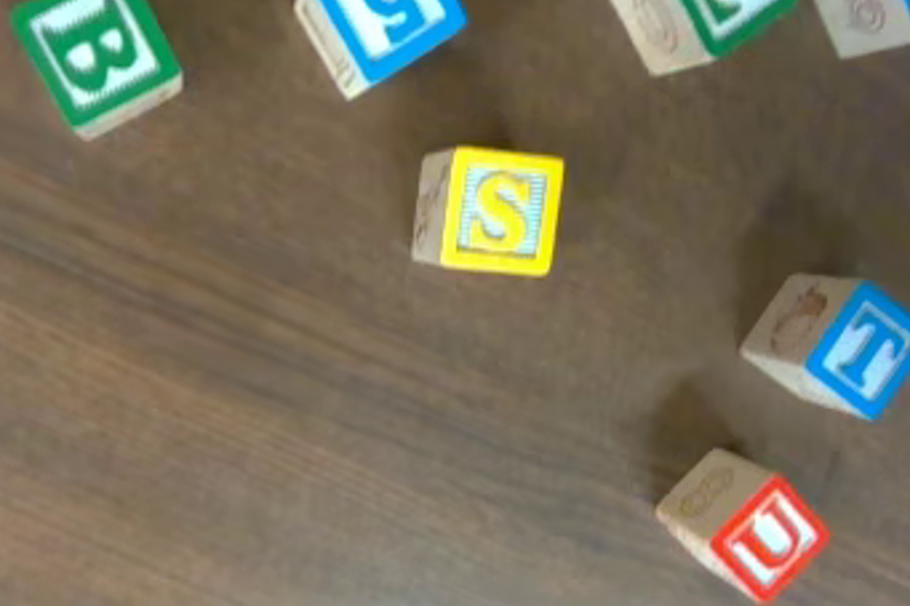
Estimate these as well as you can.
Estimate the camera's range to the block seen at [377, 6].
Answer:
Roughly 21.1 cm from the viewpoint.
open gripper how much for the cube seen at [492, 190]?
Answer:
Approximately 3.7 cm.
